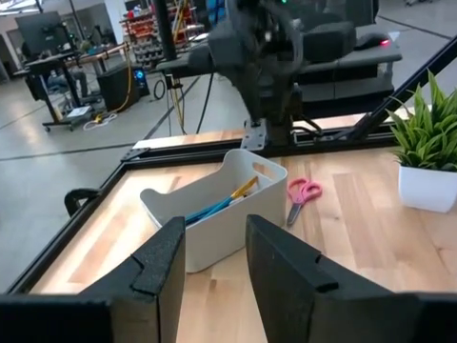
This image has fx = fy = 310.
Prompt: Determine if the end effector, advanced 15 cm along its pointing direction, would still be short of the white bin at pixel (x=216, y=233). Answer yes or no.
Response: yes

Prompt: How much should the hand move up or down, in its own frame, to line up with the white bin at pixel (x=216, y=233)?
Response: 15.0 cm down

